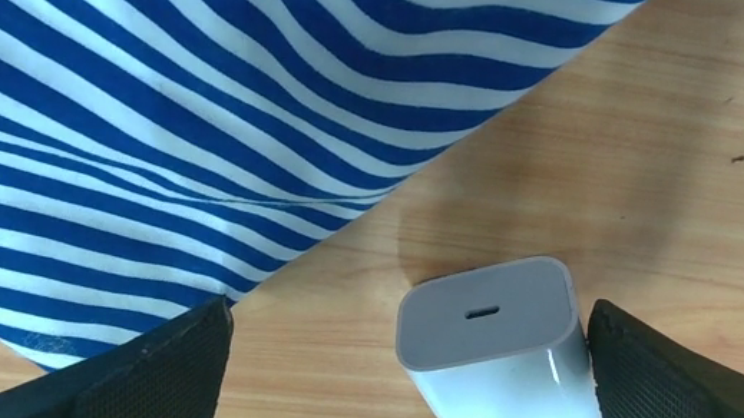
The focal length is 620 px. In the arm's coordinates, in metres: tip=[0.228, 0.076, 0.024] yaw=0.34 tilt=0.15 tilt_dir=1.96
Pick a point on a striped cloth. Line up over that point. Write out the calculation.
Striped cloth: at (154, 70)
Spot straight below the gripper: (408, 309)
Error right in the image ~ -0.037 m
Error up in the image ~ 0.068 m
Image right, in the arm's axes = (cos(yaw), sin(yaw)) = (cos(0.34), sin(0.34)) = (0.943, 0.333)
Image up, in the arm's axes = (-sin(yaw), cos(yaw)) = (-0.333, 0.943)
Move = error right * image right + error up * image up = -0.037 * (0.943, 0.333) + 0.068 * (-0.333, 0.943) = (-0.058, 0.052) m
Target = tip + move = (0.228, 0.076) + (-0.058, 0.052) = (0.170, 0.128) m
Length of the move = sqrt((-0.058)**2 + 0.052**2) = 0.078 m
Lined up before moving (within 0.02 m)? 0.078 >= 0.02, so no
